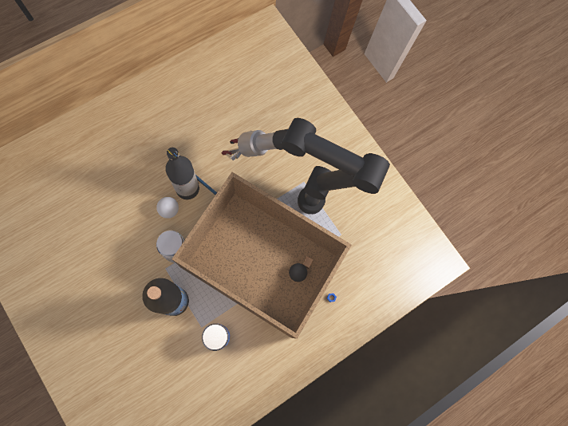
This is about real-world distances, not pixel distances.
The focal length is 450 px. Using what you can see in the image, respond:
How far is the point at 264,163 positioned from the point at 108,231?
53.9 cm

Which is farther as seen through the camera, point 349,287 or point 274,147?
point 349,287

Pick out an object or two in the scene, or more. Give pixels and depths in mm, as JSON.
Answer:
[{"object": "can", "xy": [215, 337], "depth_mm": 1244}, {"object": "ball", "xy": [167, 207], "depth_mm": 1372}, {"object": "bottle", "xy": [181, 175], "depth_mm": 1254}, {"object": "jar", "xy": [169, 244], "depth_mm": 1289}]

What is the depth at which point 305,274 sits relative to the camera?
4.481 ft

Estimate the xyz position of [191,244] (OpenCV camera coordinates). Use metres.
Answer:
(-0.265, 0.091, 1.301)

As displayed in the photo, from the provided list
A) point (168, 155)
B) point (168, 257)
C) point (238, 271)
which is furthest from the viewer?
point (238, 271)

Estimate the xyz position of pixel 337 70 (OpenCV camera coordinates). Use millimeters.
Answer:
(296, -794, 2556)

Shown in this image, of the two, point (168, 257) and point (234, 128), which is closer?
point (168, 257)

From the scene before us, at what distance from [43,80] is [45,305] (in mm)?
658

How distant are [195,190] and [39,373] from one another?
693 millimetres

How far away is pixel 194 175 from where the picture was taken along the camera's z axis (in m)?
1.326

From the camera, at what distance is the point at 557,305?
0.934m

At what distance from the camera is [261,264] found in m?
1.411

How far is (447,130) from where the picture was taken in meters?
2.513

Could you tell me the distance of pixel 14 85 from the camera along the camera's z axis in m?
1.262

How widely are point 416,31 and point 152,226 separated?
154.4 centimetres

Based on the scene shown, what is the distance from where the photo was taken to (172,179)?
4.168ft

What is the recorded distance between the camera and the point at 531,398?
2.184 m
